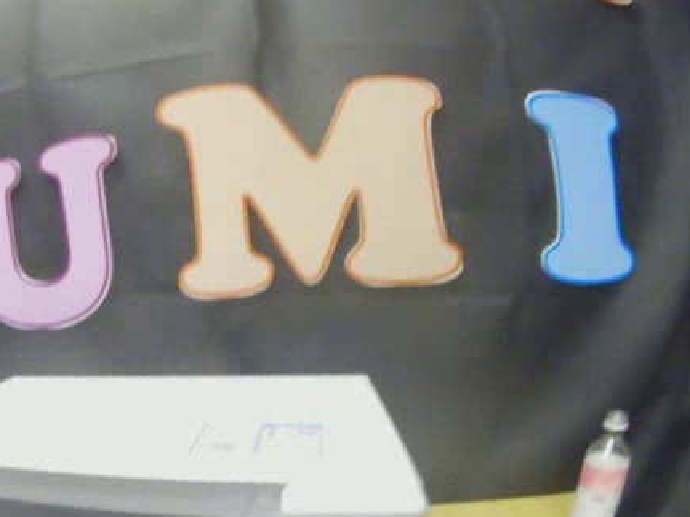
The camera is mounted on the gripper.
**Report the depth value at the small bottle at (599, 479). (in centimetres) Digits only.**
52

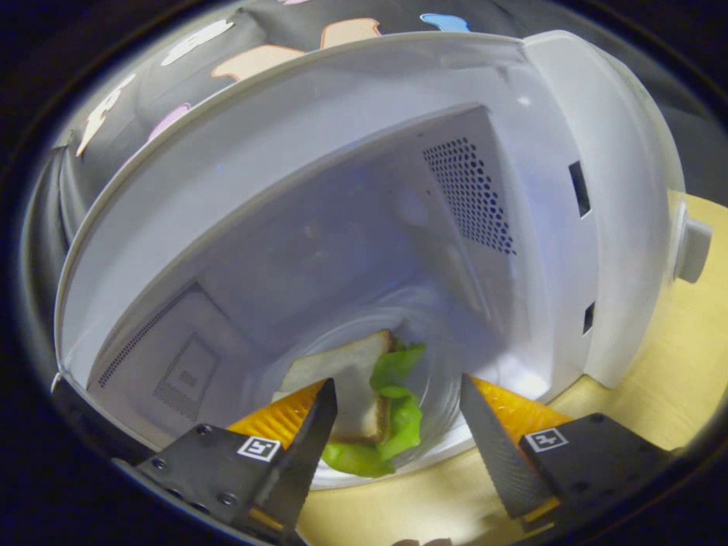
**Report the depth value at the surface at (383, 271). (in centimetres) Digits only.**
31

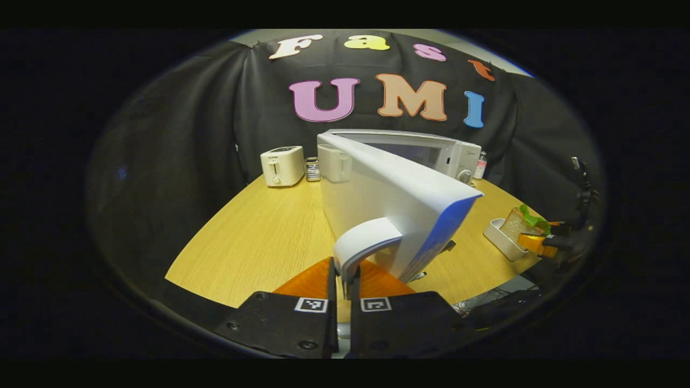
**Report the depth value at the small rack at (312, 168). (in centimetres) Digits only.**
64

